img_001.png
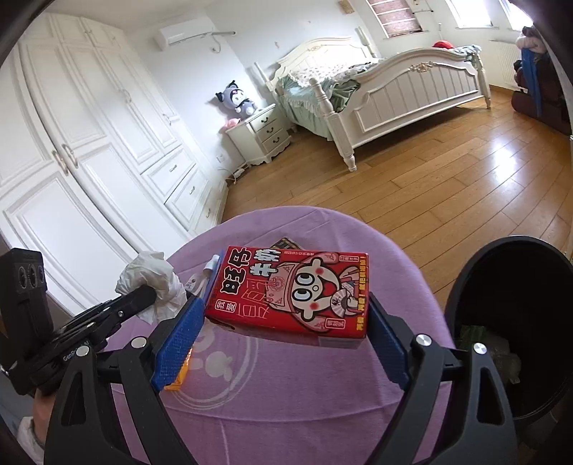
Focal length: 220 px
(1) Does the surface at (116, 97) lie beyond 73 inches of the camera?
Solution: nope
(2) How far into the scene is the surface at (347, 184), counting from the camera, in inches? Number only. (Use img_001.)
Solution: 54.1
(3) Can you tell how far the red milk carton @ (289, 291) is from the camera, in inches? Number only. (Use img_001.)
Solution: 4.4
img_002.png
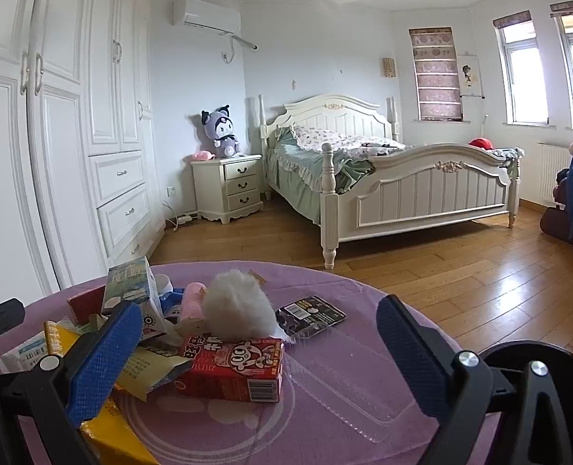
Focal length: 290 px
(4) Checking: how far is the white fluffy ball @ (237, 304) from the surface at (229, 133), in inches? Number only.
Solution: 114.0
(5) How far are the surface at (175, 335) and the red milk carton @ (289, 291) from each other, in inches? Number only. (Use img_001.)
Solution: 2.4
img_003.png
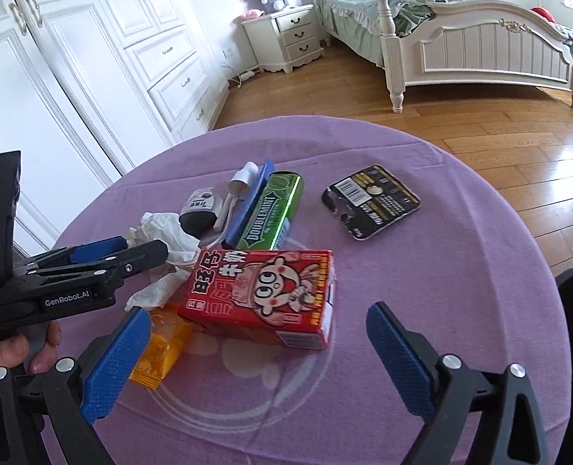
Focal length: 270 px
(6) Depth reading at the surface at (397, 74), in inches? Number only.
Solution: 44.6
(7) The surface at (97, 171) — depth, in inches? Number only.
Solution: 26.5
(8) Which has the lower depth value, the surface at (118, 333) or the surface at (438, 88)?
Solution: surface at (118, 333)
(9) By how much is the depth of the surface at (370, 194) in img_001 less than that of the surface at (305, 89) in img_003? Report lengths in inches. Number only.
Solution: 24.3
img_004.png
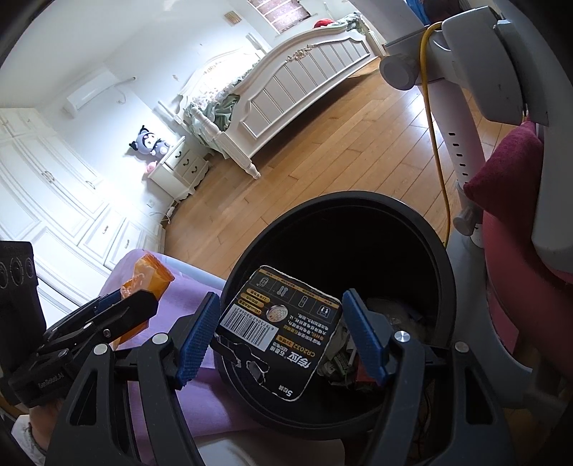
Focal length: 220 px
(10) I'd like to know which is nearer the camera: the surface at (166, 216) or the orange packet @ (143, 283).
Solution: orange packet @ (143, 283)
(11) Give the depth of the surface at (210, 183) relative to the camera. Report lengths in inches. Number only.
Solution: 89.1
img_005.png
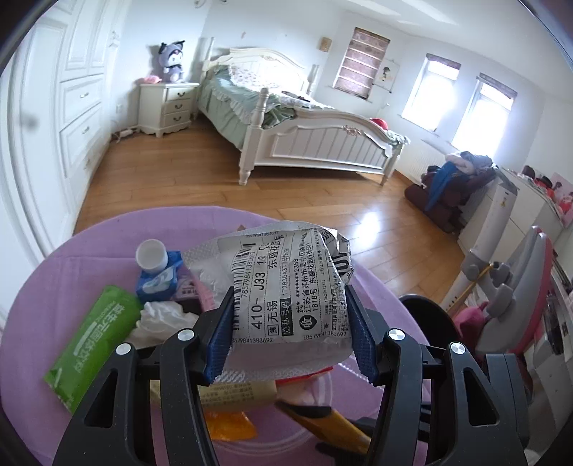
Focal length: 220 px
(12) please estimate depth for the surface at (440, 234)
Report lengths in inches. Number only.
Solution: 78.9
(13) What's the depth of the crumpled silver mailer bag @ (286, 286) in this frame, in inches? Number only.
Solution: 4.3
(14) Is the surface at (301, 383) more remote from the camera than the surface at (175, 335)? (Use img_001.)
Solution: yep
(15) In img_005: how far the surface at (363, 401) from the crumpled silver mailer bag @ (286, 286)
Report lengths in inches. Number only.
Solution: 7.1
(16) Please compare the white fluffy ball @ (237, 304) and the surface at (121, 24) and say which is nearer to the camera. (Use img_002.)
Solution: white fluffy ball @ (237, 304)
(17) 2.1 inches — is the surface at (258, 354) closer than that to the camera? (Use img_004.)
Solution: nope
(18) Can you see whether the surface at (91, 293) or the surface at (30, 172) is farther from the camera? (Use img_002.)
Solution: surface at (30, 172)
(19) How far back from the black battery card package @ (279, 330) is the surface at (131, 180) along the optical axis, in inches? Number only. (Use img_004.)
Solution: 84.1
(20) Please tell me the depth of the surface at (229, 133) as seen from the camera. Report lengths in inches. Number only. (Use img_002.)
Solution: 112.3
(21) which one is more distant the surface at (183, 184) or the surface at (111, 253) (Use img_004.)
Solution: surface at (183, 184)
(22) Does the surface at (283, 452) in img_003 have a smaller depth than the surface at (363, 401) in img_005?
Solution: yep
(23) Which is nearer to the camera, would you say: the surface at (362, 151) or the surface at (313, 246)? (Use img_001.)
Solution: surface at (313, 246)
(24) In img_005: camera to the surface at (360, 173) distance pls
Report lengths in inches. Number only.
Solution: 102.6
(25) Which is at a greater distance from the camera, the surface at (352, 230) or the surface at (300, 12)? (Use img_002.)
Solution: surface at (300, 12)
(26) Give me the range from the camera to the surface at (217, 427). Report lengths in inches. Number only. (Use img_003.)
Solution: 5.0
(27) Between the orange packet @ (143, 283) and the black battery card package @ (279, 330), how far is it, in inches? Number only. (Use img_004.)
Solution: 3.7
